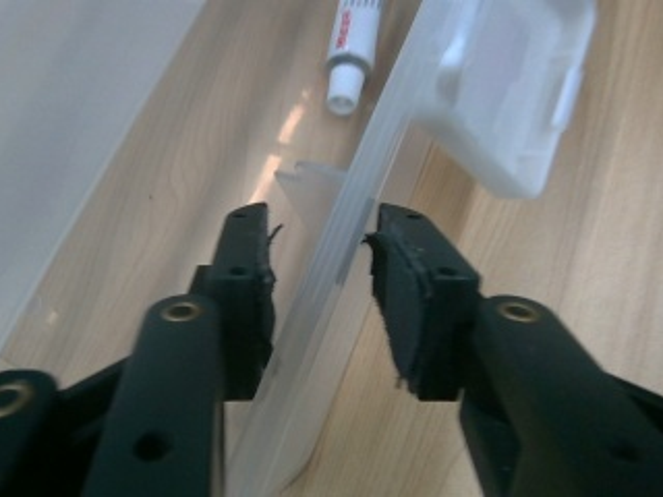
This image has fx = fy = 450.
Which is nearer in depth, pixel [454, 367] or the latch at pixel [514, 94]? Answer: pixel [454, 367]
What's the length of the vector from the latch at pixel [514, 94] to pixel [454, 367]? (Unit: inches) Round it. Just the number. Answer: 4
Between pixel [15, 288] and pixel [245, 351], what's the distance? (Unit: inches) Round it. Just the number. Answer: 7
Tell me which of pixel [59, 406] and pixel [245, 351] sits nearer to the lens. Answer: pixel [59, 406]
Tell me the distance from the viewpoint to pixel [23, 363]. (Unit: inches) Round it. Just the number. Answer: 8
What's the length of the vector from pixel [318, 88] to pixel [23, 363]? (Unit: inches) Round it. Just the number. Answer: 7
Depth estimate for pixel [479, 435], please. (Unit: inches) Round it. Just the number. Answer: 3
